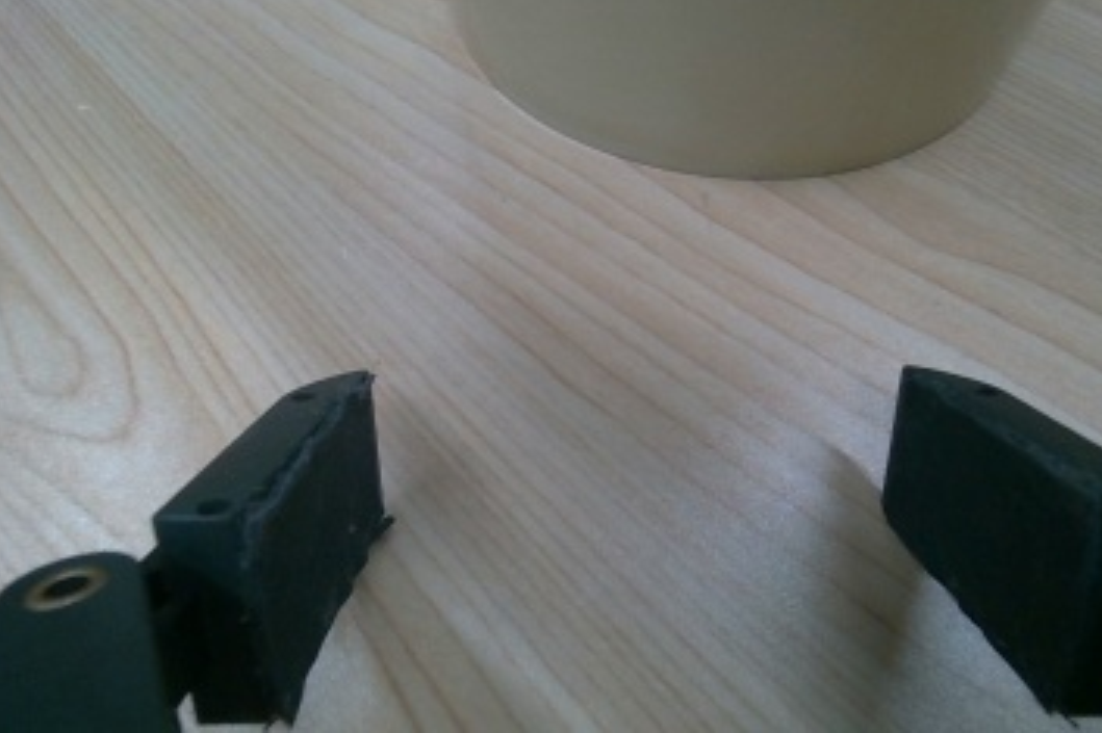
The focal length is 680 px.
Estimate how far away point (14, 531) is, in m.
0.101
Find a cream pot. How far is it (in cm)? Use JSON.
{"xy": [757, 70], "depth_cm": 11.4}
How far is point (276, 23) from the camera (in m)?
0.160
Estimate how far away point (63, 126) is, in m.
0.143
